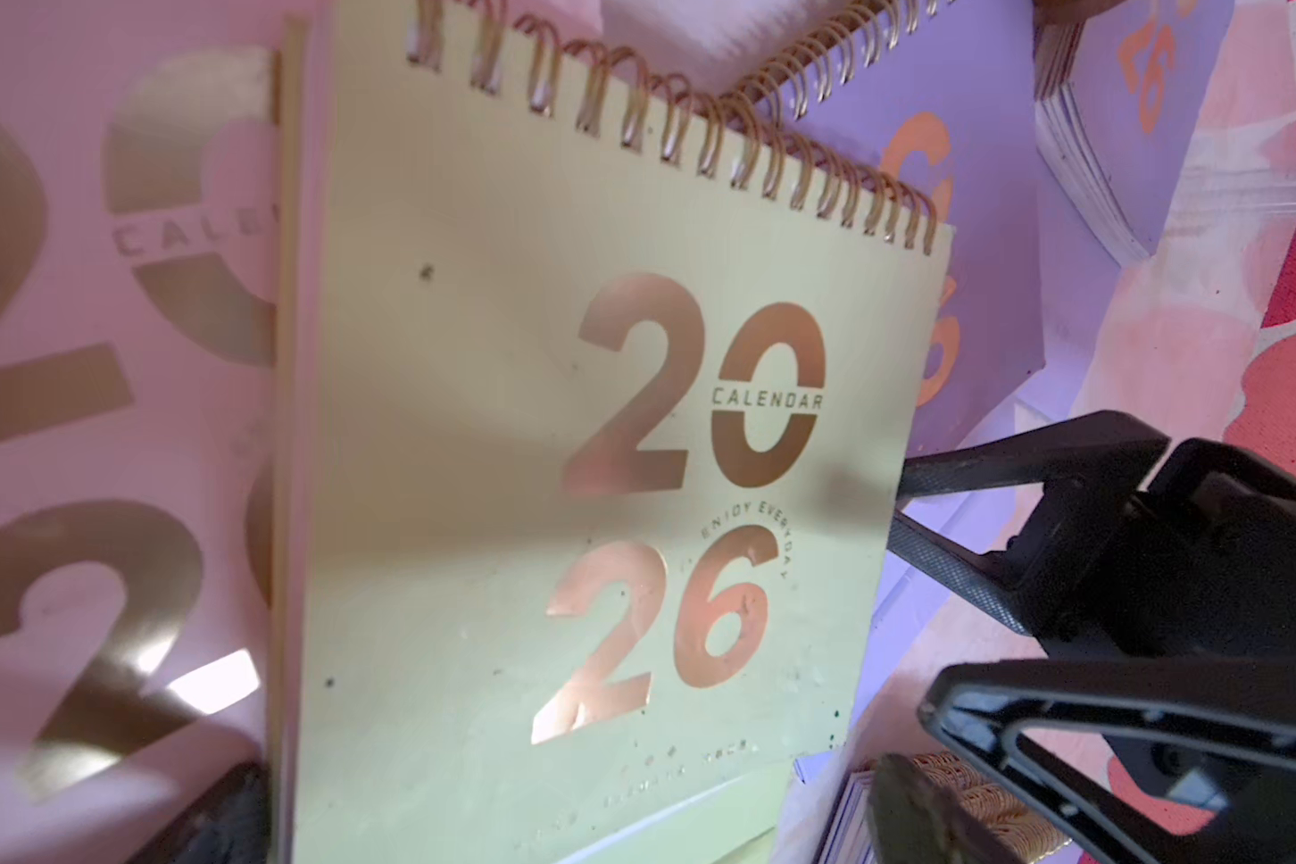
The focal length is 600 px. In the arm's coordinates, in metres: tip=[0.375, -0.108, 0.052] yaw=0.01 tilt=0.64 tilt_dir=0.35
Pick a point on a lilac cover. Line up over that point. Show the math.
Lilac cover: at (1139, 154)
Spot straight below the gripper: (519, 736)
Error right in the image: about 0.298 m
Error up in the image: about 0.115 m
Image right, in the arm's axes = (cos(yaw), sin(yaw)) = (cos(0.01), sin(0.01)) = (1.000, 0.010)
Image up, in the arm's axes = (-sin(yaw), cos(yaw)) = (-0.010, 1.000)
Move = error right * image right + error up * image up = 0.298 * (1.000, 0.010) + 0.115 * (-0.010, 1.000) = (0.297, 0.118) m
New position = tip + move = (0.375, -0.108) + (0.297, 0.118) = (0.672, 0.010) m
Distance to move = sqrt(0.297^2 + 0.118^2) = 0.320 m
Lined up to begin with (within 0.02 m)? 0.320 >= 0.02, so no
